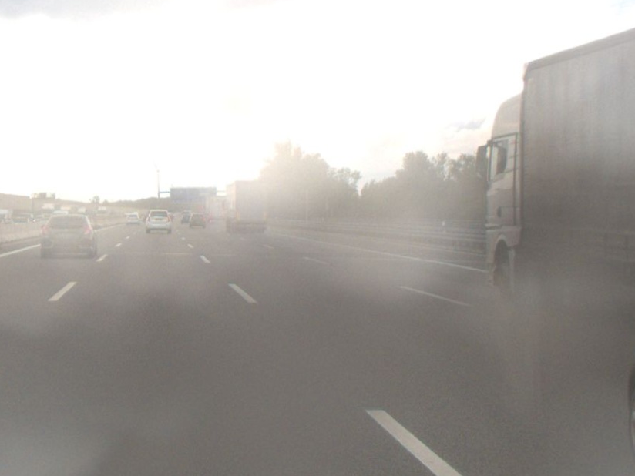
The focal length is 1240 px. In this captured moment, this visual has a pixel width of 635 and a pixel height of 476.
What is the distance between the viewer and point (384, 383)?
1187cm

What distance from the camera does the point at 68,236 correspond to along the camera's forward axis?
39093 millimetres

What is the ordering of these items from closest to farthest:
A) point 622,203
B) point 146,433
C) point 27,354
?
point 146,433 < point 27,354 < point 622,203

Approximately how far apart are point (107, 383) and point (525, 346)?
19.7ft

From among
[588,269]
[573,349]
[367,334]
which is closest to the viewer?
[573,349]

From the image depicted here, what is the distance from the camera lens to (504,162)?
77.4 ft

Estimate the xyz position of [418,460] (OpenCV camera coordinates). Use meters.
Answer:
(0.64, 1.35, 8.08)

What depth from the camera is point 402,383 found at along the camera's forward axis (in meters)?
11.9

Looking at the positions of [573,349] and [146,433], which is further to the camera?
[573,349]

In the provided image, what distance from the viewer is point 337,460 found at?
8.12m

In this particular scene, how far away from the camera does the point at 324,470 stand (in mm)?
7802

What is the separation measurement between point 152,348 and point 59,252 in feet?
83.5

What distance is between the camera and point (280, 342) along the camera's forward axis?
15.4m

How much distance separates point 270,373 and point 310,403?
205 centimetres

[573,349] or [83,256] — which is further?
[83,256]

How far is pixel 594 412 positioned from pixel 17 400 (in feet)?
15.4

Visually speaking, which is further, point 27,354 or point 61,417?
point 27,354

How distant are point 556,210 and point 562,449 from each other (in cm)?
1238

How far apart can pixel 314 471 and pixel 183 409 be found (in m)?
2.43

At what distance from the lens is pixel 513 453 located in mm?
8512

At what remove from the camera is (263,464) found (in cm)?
774

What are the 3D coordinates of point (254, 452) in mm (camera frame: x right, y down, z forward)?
(-418, 1352, 8267)

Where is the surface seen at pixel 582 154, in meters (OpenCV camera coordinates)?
(4.00, -1.23, 19.50)
